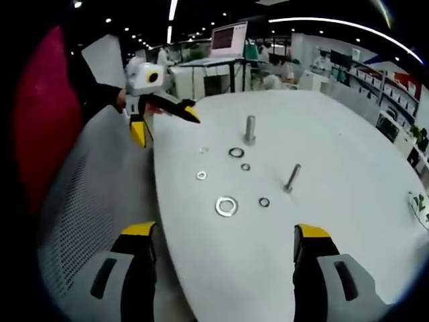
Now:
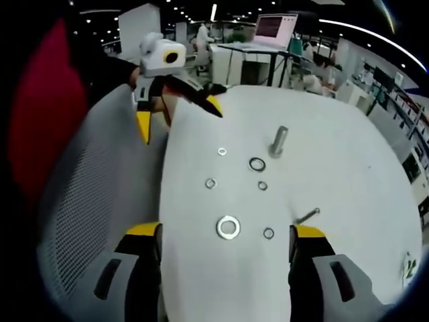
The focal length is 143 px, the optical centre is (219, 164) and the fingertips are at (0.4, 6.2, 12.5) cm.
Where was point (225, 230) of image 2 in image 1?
[224, 209]
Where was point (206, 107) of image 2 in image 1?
[185, 117]
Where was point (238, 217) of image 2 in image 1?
[233, 196]
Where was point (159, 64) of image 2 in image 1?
[143, 84]
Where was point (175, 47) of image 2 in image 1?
[156, 68]
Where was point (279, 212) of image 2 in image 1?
[267, 183]
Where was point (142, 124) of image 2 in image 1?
[138, 132]
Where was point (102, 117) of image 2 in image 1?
[96, 131]
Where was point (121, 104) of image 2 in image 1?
[110, 122]
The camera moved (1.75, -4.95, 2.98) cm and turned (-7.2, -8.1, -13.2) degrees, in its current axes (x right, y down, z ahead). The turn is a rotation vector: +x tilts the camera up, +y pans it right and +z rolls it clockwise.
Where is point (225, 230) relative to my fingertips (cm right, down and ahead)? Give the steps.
Same point in image 1: (224, 209)
Lens distortion: too large to triangulate
Estimated depth ~ 19.1 cm
Right of the camera ~ 0.9 cm
Down from the camera ~ 9.7 cm
Offset = (right, down, depth) - fingertips = (0.9, 9.7, 19.1) - (0.4, 6.2, 12.5) = (0.5, 3.5, 6.6) cm
Between the fingers? no
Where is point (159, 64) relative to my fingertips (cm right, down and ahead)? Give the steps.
Same point in image 1: (143, 84)
Lens distortion: too large to triangulate
Estimated depth ~ 16.3 cm
Right of the camera ~ -9.1 cm
Down from the camera ~ -15.1 cm
Offset = (right, down, depth) - fingertips = (-9.1, -15.1, 16.3) - (0.4, 6.2, 12.5) = (-9.5, -21.3, 3.8) cm
Between the fingers? no
